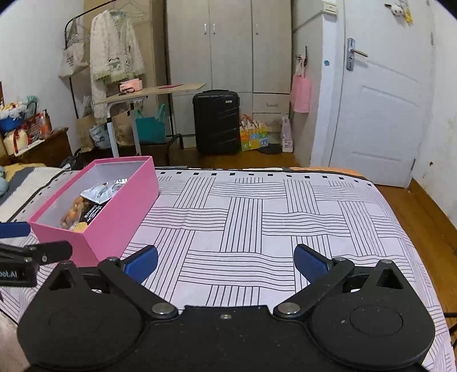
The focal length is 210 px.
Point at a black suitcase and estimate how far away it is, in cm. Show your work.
Position in the image: (217, 123)
Edges: (194, 123), (240, 121)
Size in pixels = √((240 − 194)² + (123 − 121)²) = 46 px
Real size ≈ 36.6 cm
Distance = focal length × real size ÷ size in pixels = 210 × 36.6 ÷ 46 = 167.1 cm
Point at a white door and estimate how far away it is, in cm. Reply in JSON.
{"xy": [383, 109], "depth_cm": 106.0}
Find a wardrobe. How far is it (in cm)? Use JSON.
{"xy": [228, 46], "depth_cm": 143.2}
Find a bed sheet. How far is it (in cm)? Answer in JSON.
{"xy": [257, 217], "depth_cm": 45.7}
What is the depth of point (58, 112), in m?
1.346
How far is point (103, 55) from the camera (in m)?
1.066
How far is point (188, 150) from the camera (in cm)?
189.2
